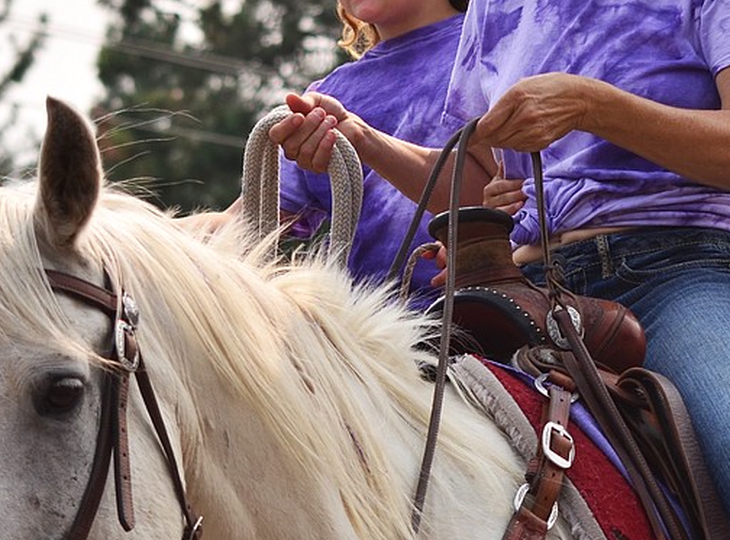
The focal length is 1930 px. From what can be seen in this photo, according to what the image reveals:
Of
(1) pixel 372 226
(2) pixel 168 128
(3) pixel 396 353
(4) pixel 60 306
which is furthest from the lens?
(2) pixel 168 128

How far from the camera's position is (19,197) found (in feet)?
9.57

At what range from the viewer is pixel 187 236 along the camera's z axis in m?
3.13

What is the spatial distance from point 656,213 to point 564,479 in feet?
2.05

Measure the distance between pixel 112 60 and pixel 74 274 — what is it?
1763 centimetres

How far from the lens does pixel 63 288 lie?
283 centimetres

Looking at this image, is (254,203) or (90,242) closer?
(90,242)

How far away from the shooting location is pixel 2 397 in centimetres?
272

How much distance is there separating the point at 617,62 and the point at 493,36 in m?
0.42

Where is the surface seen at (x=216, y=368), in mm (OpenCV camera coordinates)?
(-228, 151, 2994)

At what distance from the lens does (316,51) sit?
19.6m

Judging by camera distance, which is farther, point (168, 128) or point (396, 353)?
point (168, 128)

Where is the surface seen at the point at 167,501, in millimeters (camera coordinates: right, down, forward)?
(-289, 340, 2870)

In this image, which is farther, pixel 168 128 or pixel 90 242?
pixel 168 128

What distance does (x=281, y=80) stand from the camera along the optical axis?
64.5ft

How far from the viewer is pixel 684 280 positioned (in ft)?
11.7

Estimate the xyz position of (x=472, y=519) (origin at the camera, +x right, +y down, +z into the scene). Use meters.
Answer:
(0.18, 0.41, 3.20)

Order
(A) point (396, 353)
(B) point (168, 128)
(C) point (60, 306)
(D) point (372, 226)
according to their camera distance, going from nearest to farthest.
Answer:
(C) point (60, 306) < (A) point (396, 353) < (D) point (372, 226) < (B) point (168, 128)

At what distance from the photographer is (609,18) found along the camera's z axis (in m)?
3.67

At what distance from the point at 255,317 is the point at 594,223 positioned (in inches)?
34.9

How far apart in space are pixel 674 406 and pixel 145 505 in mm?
1011

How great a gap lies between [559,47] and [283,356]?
994 mm

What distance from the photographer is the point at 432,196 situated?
12.7 ft
